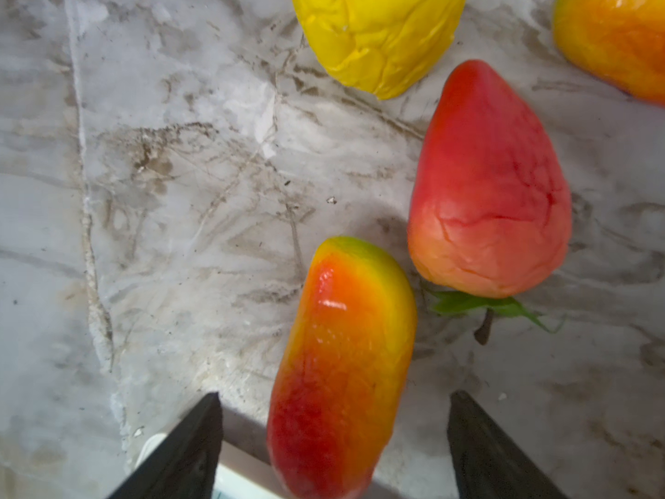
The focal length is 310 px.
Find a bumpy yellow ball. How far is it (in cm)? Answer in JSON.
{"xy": [378, 10], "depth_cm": 9.0}
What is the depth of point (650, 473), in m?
0.119
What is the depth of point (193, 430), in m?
0.077
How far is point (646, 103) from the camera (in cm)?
13.3
